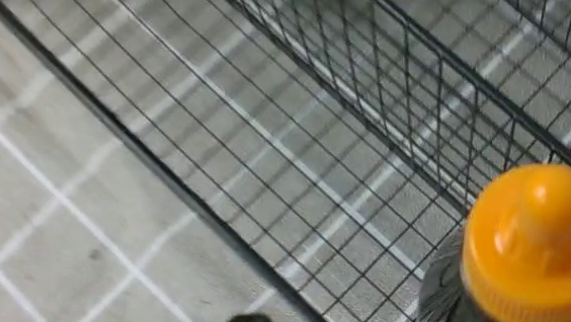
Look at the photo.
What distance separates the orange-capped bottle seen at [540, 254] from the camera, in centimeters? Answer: 17.4 cm
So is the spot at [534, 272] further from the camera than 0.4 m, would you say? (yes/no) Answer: No
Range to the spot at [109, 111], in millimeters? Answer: 415 mm
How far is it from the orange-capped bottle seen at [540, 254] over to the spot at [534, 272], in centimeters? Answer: 0.5 cm
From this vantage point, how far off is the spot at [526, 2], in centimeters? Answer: 41.3 cm
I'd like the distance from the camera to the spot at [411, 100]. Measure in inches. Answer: 15.8 in
